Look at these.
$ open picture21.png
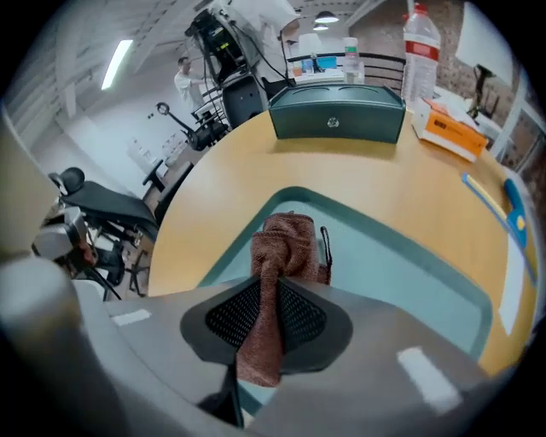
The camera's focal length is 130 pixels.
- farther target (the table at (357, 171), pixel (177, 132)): Pixel (177, 132).
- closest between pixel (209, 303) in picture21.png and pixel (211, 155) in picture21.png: Pixel (209, 303) in picture21.png.
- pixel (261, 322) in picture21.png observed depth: 9.4 cm.
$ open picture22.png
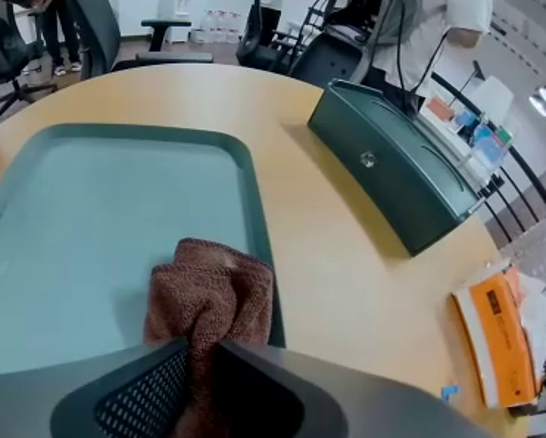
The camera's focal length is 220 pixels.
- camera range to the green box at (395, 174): 27.7 cm.
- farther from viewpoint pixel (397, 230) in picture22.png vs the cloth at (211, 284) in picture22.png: Pixel (397, 230) in picture22.png.
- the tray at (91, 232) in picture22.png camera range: 13.8 cm.
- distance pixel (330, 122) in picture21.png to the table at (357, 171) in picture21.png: 10.8 cm.
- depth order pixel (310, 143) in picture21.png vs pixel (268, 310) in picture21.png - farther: Pixel (310, 143) in picture21.png.
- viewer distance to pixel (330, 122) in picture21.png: 19.1 cm.
